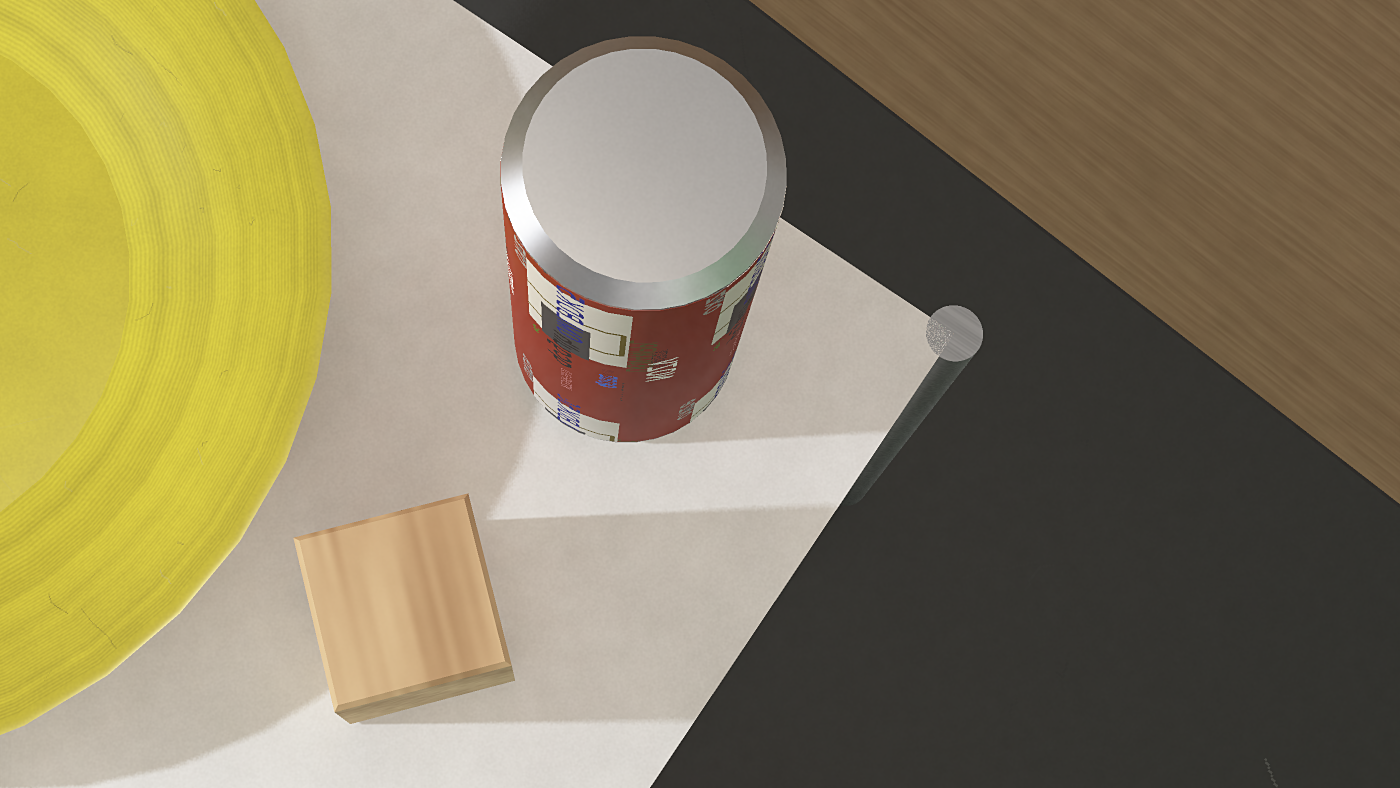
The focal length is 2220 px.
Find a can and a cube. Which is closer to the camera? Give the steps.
Can: at (636, 231), depth ~ 40.5 cm
Cube: at (403, 609), depth ~ 48.2 cm
Compare the depths: 40.5 < 48.2
Closer to the camera: can
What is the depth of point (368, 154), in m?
0.544
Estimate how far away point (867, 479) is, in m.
0.701
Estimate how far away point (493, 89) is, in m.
0.550
